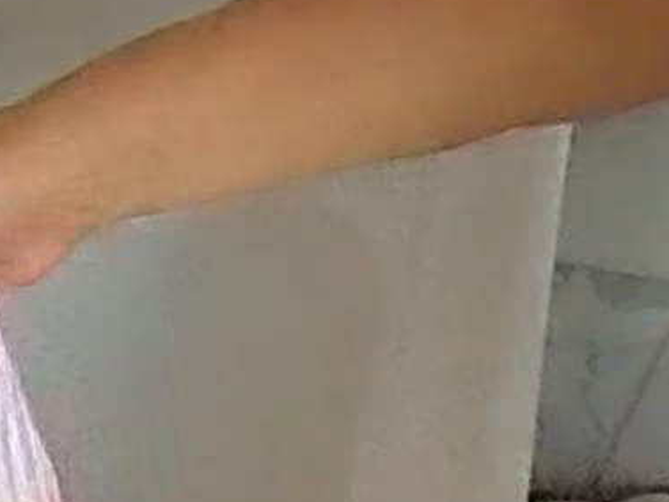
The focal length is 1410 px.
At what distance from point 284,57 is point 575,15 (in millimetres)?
82

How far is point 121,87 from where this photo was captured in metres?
0.417

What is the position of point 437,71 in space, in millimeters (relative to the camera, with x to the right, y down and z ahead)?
(30, -52, 419)

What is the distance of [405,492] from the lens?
643 mm

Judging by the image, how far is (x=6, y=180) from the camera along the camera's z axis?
16.31 inches

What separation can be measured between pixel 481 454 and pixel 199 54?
276mm

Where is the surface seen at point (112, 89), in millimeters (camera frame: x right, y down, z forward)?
(-66, -48, 417)

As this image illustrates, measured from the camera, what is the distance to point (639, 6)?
40.3 centimetres

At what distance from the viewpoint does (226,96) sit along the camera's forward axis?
41.6cm

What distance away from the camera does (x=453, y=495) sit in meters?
0.631

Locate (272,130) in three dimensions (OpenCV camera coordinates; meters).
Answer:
(-0.019, -0.036, 0.426)

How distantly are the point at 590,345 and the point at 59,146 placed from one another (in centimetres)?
70.2

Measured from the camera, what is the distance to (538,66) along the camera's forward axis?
1.371 ft

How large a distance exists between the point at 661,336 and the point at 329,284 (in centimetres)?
38.1

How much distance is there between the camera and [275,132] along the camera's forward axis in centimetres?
42.7

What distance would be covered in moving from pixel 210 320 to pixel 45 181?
0.345 m

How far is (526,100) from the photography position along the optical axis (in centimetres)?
42.9
